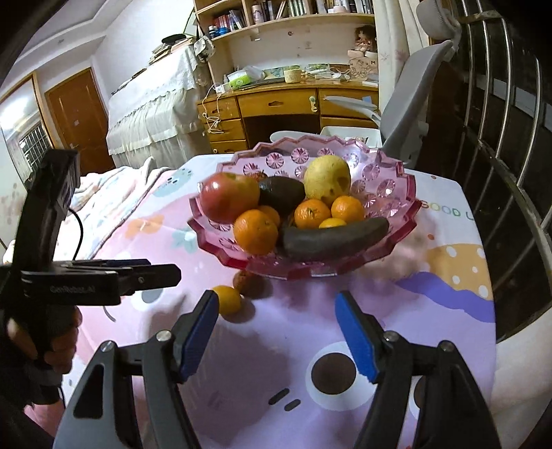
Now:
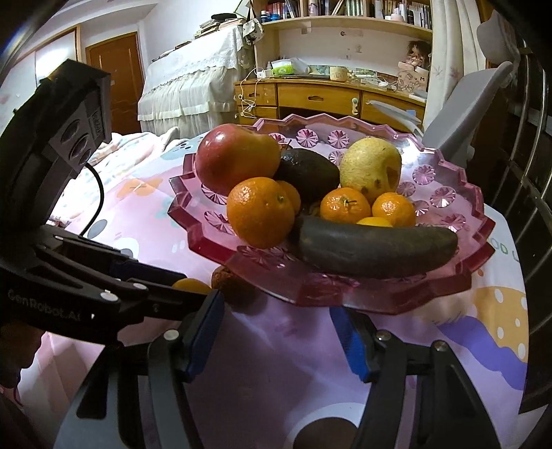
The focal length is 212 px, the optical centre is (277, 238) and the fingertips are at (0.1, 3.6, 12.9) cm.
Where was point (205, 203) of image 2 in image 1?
[216, 233]
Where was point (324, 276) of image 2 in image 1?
[303, 264]
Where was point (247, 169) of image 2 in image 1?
[239, 205]
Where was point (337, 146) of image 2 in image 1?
[300, 162]
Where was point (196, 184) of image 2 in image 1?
[205, 221]
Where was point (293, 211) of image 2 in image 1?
[276, 227]
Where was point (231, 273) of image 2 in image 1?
[248, 274]
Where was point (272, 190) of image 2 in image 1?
[260, 219]
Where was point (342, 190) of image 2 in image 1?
[307, 202]
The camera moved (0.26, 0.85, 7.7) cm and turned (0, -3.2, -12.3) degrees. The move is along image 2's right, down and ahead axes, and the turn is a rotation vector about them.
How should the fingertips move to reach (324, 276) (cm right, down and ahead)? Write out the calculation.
Same point in image 1: (303, 264)
Lens distortion: too large to triangulate
Depth: about 11.5 cm
Right of the camera: about 2.7 cm
Down from the camera: about 2.2 cm
Offset = (right, down, depth) - fingertips = (2.7, 2.2, 11.5) - (0.1, 3.6, 12.9) = (2.6, -1.4, -1.4) cm
If I closed now, would that point be between the fingertips? no
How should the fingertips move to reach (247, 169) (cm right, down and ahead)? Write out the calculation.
Same point in image 1: (239, 205)
Lens distortion: too large to triangulate
Depth: about 14.4 cm
Right of the camera: about -2.1 cm
Down from the camera: about -4.9 cm
Offset = (right, down, depth) - fingertips = (-2.1, -4.9, 14.4) - (0.1, 3.6, 12.9) = (-2.2, -8.5, 1.5) cm
If I closed now, would that point be between the fingertips? no
